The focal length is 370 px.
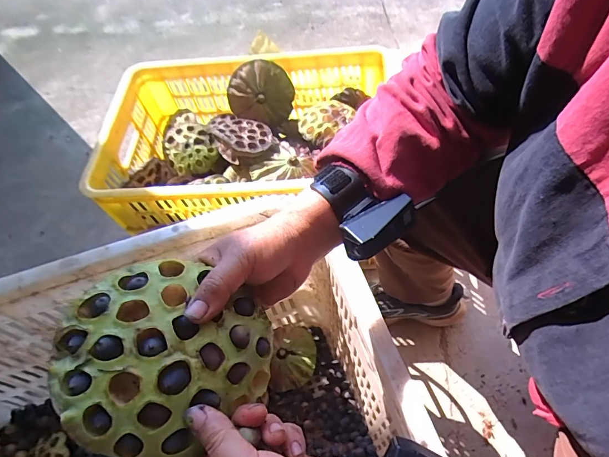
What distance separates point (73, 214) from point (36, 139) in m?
0.36

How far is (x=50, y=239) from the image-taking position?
102.7 cm

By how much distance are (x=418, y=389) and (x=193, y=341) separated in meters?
0.57

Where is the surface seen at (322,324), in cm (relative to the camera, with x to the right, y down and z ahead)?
(4.1, 20.2, 76.4)

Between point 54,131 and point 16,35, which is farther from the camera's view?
point 16,35

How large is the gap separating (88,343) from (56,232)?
93.9cm

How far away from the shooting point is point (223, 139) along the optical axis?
2.382 ft

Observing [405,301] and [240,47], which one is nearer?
[405,301]

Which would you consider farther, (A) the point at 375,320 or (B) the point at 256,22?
(B) the point at 256,22

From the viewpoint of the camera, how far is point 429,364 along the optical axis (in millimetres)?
704

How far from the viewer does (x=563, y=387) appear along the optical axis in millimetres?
220

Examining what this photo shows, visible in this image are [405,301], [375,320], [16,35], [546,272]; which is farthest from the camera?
[16,35]

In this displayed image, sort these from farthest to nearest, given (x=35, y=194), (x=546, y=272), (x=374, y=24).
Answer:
(x=374, y=24) → (x=35, y=194) → (x=546, y=272)

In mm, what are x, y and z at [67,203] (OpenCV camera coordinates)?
(-630, -60, 1080)

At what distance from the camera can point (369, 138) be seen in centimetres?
32.8

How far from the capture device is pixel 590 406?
0.20 meters

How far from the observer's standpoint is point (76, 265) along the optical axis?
499 millimetres

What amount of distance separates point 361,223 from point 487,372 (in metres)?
0.57

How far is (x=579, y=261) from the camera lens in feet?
0.70

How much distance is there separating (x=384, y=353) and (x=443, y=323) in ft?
1.41

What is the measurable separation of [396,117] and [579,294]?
0.20 m

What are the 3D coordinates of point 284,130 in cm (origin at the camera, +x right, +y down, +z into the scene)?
(-3.9, -21.3, 85.8)

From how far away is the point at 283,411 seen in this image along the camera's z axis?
66.3 centimetres
